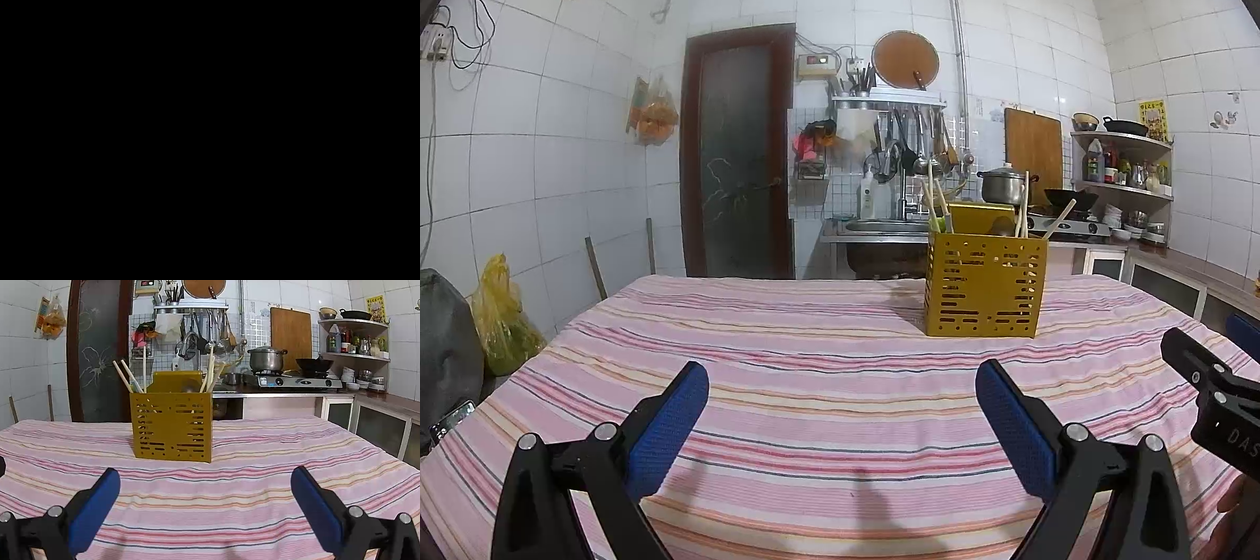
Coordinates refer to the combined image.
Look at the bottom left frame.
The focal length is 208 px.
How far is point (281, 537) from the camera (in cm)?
18.4
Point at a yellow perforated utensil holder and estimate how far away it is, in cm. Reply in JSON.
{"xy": [172, 425], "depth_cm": 37.6}
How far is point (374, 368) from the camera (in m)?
1.490
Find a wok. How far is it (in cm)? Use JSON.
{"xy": [314, 364], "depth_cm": 138.5}
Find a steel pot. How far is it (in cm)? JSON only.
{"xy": [266, 358], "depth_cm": 133.9}
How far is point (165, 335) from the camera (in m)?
1.491
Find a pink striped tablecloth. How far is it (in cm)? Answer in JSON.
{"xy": [238, 510], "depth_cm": 24.1}
